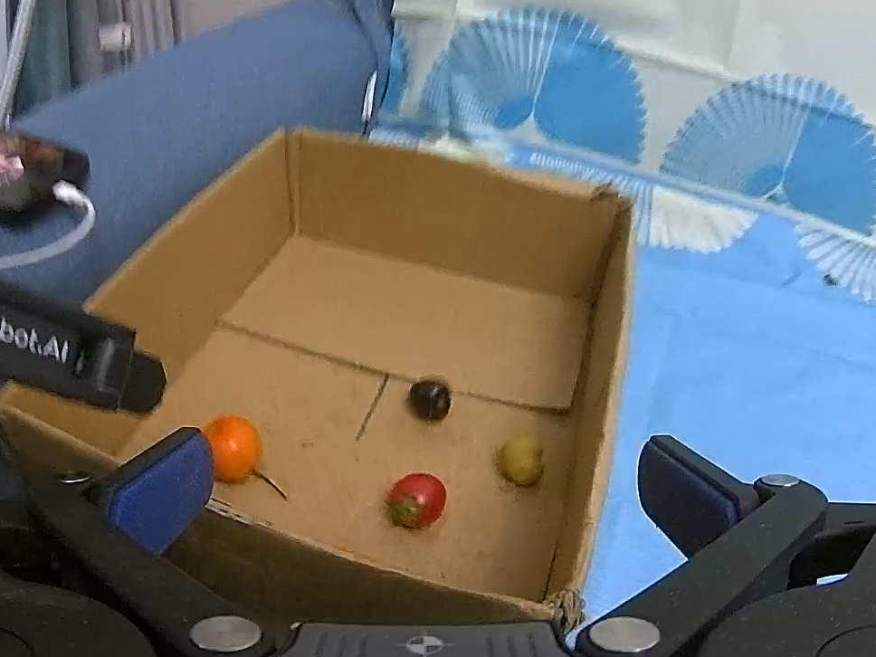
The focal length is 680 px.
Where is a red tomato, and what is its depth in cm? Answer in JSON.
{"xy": [415, 501], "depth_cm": 34.6}
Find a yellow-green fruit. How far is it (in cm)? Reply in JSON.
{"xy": [521, 456], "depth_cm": 38.3}
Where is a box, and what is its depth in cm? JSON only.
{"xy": [335, 272], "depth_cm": 54.7}
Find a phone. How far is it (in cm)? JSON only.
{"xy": [4, 170], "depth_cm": 37.7}
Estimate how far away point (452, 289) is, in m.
0.543
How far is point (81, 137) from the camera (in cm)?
45.2
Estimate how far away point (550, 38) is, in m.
0.719
